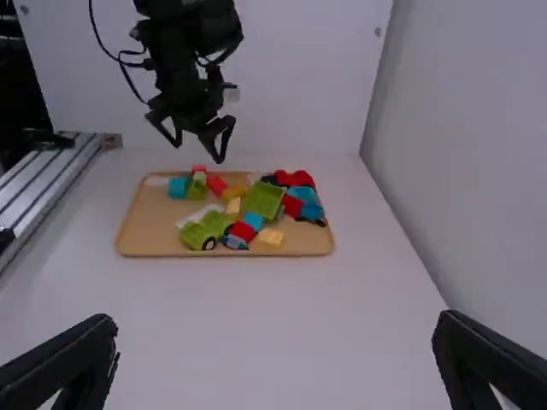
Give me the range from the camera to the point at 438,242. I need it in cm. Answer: 58.7 cm
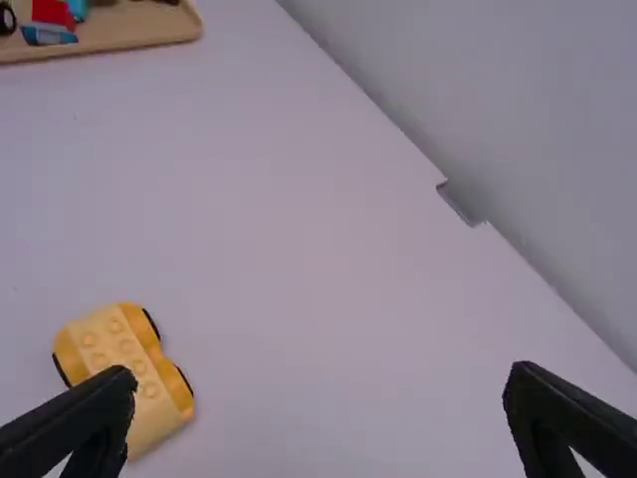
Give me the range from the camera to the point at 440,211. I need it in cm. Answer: 44.8 cm
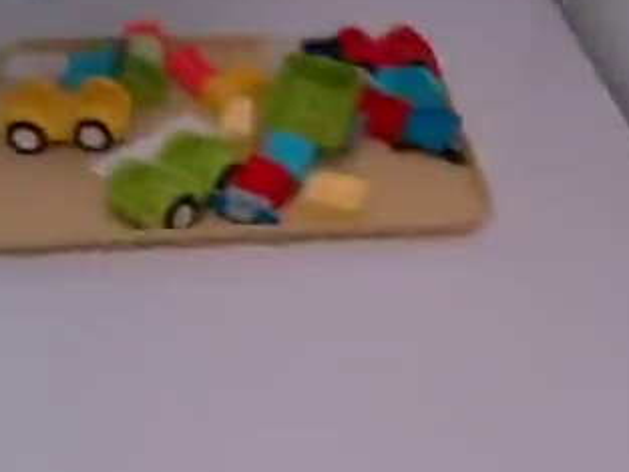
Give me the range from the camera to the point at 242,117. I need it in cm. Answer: 59.9 cm
